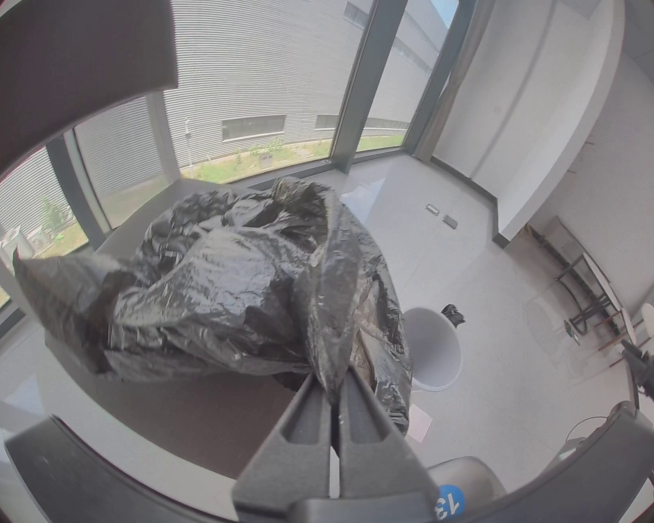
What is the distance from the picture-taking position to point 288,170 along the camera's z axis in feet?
3.798

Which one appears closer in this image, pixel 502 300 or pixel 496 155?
pixel 502 300

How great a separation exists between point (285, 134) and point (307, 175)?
32.0 cm

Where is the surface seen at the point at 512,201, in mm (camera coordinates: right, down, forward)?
(1747, -548, 1485)

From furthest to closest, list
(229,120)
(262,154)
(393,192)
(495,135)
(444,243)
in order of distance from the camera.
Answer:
1. (495,135)
2. (393,192)
3. (444,243)
4. (262,154)
5. (229,120)

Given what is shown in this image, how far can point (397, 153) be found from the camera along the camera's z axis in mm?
2227

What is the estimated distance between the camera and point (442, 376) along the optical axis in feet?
1.479

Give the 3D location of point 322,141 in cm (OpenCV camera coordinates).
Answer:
(-3.0, -81.8, 127.5)

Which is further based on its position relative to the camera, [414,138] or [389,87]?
[414,138]

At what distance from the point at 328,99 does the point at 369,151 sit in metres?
0.854

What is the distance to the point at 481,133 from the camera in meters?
1.882

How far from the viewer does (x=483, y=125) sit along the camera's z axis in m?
1.819

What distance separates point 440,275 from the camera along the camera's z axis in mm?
1002

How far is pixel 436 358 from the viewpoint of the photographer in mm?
515

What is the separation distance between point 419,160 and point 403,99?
2.850ft

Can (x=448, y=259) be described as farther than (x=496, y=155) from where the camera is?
No

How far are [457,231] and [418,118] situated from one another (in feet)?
5.430

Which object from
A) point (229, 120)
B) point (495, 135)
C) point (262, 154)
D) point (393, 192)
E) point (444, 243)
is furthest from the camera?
point (495, 135)

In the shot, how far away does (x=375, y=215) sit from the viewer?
1195mm

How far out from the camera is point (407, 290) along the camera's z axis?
88.1cm

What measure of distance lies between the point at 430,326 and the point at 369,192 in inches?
41.64

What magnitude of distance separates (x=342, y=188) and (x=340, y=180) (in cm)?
11.1

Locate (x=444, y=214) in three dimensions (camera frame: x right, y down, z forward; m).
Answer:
(0.946, -0.373, 1.492)
